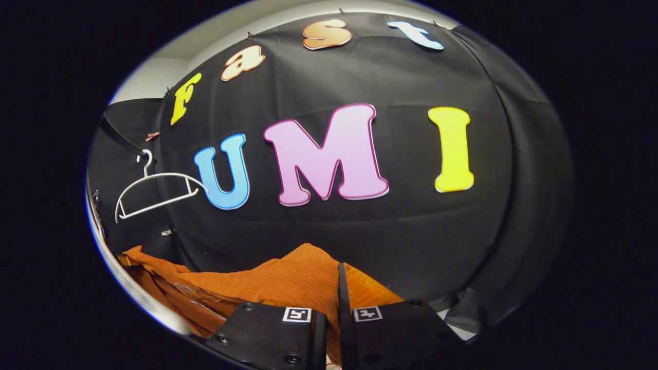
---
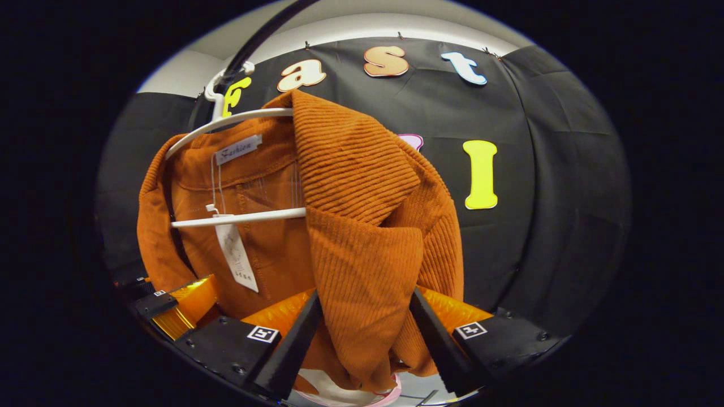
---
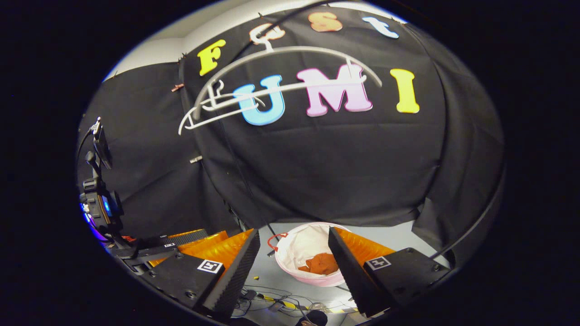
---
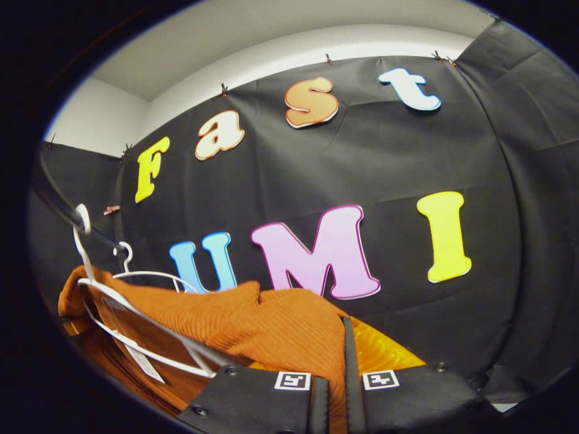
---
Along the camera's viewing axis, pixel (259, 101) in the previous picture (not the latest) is 73.9 cm out.
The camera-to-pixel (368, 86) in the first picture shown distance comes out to 38.5 cm.
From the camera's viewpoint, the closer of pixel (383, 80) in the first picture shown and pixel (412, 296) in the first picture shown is pixel (383, 80) in the first picture shown.
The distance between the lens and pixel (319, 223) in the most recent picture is 58.2 cm.
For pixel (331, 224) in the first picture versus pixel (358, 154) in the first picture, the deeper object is pixel (331, 224) in the first picture.
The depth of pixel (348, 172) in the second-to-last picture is 83.4 cm.
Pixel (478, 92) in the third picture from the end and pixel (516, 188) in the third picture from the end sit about 50.3 cm from each other.
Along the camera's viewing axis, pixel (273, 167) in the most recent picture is 65.2 cm out.
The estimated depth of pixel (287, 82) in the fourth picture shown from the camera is 69.2 cm.
